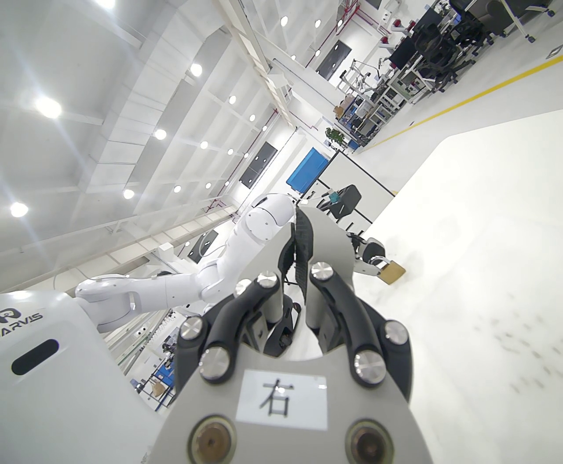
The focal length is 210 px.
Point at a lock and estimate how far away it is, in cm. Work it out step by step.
Location: (392, 271)
Edge pixels: (371, 258), (398, 278)
Size in the image = sqrt((398 - 371)^2 + (278 - 258)^2) = 34 px
Physical size: about 6.2 cm
Distance from the camera = focal length * physical size / size in the image = 210 * 6.2 / 34 = 38.3 cm
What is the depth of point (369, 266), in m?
0.394
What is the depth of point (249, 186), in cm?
673.8
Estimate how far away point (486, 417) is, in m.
0.153
